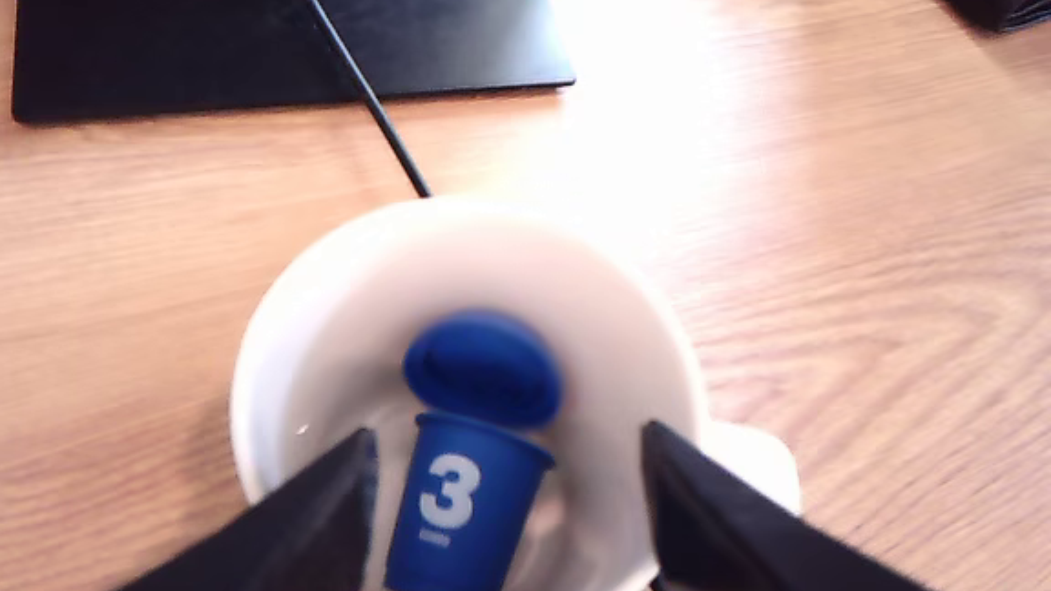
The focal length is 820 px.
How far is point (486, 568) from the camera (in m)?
0.161
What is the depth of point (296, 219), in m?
0.248
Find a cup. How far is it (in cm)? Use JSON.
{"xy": [473, 478], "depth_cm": 16.5}
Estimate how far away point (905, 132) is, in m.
0.307
